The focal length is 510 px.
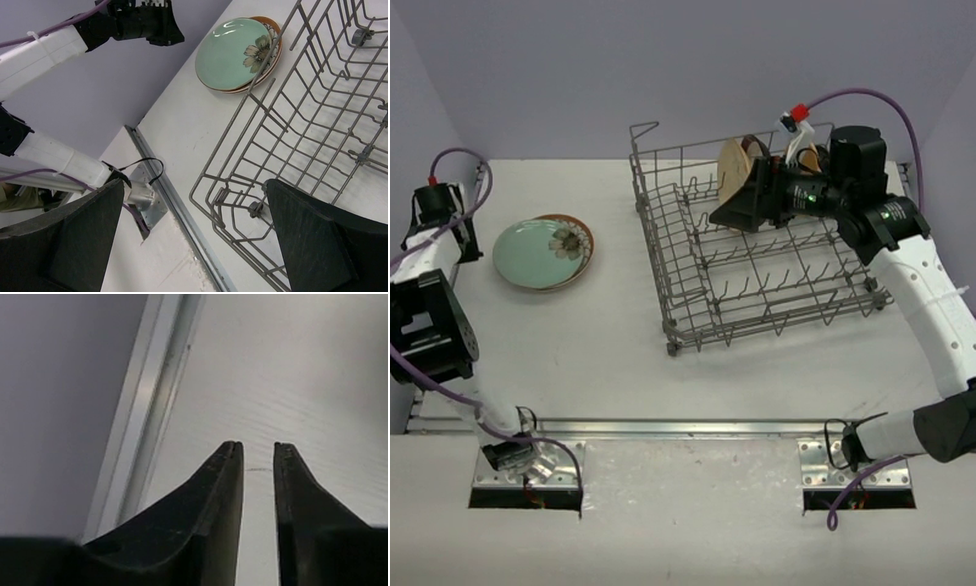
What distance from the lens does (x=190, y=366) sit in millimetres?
249

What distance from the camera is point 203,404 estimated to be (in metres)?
0.251

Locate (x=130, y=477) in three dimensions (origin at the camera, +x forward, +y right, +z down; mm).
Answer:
(284, -33, 20)

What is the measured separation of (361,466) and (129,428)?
12.2 cm

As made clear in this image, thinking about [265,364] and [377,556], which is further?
[265,364]

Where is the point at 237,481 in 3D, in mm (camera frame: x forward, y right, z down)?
(139, 12, 11)

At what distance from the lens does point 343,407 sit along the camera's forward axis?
0.226m

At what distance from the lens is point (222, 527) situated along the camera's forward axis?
103mm

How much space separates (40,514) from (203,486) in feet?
0.647

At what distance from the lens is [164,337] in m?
0.253

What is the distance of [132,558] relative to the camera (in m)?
0.072

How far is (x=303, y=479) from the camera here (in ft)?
0.355

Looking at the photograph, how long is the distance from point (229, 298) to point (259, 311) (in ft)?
0.050

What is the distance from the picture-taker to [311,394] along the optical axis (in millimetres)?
229

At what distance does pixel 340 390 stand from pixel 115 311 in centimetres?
11.7

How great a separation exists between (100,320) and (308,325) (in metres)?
0.103

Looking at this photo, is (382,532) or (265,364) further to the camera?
(265,364)

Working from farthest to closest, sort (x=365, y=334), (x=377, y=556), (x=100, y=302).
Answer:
1. (x=100, y=302)
2. (x=365, y=334)
3. (x=377, y=556)

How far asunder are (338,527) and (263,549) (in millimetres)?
185

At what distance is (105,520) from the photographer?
0.298 meters

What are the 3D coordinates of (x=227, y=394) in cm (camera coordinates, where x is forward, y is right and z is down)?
(24.5, 1.7, -2.2)

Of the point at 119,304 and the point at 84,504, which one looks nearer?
the point at 119,304

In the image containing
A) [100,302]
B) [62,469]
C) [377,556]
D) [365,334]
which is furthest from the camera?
[62,469]
